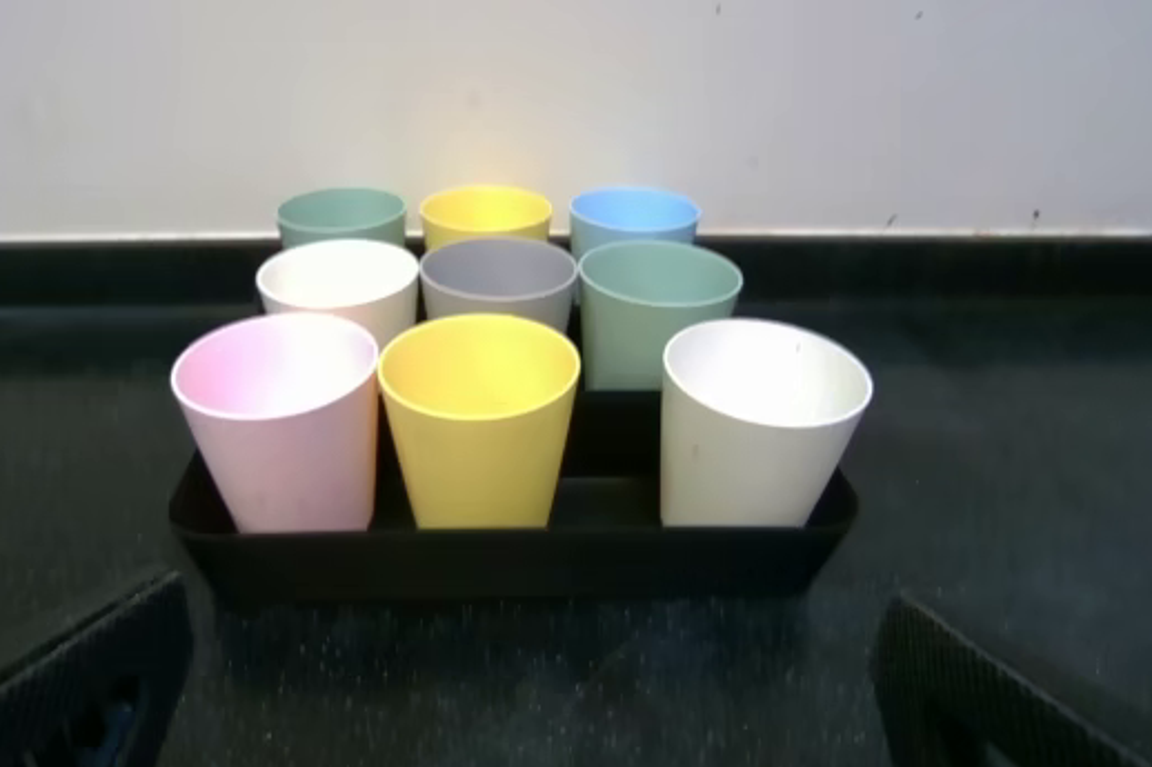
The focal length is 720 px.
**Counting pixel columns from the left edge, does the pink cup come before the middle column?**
yes

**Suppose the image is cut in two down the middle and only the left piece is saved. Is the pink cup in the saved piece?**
yes

